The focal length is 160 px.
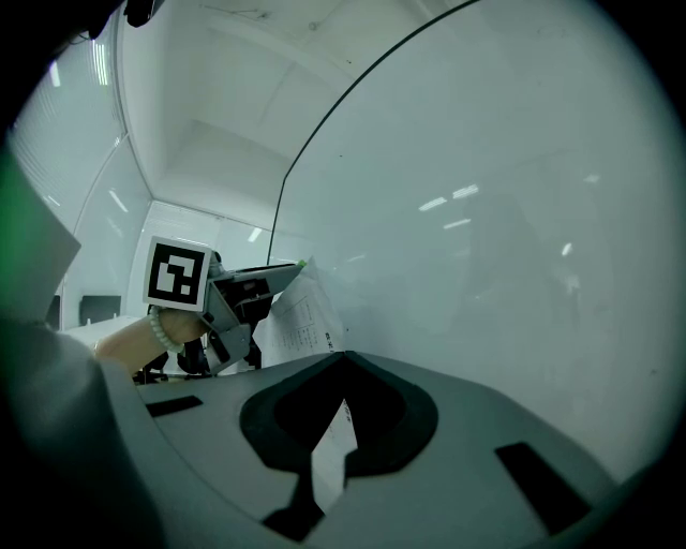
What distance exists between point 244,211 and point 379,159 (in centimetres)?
275.1

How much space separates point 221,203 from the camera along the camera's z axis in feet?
6.452

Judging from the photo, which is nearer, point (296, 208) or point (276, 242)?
point (296, 208)

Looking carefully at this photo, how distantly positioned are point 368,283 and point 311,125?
115.07 inches

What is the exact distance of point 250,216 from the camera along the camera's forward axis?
89.92 inches

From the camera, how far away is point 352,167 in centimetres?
19.2

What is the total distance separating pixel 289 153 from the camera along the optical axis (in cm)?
244.7

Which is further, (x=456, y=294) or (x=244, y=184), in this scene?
(x=244, y=184)

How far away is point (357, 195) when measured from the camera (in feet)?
0.561

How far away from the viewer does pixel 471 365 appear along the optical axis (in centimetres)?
6.5

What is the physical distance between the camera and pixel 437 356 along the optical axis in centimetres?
8.1

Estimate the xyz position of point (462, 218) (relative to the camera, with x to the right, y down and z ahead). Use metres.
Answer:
(0.071, -0.033, 0.082)

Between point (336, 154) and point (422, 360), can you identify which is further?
point (336, 154)

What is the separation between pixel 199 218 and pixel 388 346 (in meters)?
2.839

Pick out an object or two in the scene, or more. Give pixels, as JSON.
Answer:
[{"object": "paper", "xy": [304, 312]}]

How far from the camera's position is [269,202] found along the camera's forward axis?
97.48 inches

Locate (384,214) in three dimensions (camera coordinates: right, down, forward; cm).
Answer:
(3.5, -5.1, 13.5)

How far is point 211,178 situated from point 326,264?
2908 millimetres
